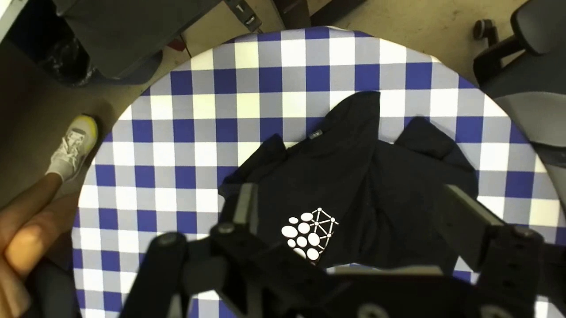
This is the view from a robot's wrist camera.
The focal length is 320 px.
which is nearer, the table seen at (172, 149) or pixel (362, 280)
Pixel (362, 280).
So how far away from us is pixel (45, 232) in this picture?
88.0 centimetres.
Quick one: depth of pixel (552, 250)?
11.6 centimetres.
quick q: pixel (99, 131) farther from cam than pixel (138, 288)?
Yep.
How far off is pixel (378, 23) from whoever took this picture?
122.6 centimetres.
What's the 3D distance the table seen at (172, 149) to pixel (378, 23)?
97.9 centimetres.
